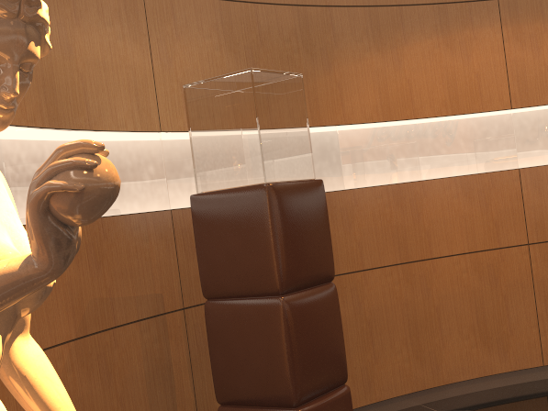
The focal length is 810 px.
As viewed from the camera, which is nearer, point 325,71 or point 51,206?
point 51,206

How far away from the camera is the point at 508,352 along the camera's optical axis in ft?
17.7

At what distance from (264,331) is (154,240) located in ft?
2.87

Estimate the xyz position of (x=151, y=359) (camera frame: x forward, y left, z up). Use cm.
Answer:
(397, 59, -75)

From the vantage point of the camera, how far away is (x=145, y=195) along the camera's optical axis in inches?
160

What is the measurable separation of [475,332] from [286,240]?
2.35 meters

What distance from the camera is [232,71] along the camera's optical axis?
4.63 metres

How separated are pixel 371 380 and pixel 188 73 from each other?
219 cm

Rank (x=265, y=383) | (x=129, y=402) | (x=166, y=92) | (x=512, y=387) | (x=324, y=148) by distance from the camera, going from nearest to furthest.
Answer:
1. (x=265, y=383)
2. (x=129, y=402)
3. (x=166, y=92)
4. (x=324, y=148)
5. (x=512, y=387)

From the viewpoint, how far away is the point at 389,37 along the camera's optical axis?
5263 mm

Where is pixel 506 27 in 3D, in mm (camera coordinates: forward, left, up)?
(5461, -1563, 1195)

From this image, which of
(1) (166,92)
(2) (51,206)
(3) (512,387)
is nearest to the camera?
(2) (51,206)

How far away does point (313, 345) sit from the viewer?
3.58m

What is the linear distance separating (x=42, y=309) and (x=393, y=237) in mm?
2525

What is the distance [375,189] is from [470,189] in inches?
27.5

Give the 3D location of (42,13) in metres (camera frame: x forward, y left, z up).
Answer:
(1.33, 0.37, 0.31)

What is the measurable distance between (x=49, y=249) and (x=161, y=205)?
10.3 feet

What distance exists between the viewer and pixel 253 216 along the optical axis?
351 centimetres

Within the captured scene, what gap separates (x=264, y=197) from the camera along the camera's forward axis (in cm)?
348

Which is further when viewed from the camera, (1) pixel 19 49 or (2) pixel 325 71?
(2) pixel 325 71

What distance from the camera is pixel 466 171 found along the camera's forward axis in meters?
5.39

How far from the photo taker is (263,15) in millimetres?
4816

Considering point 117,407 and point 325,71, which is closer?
point 117,407
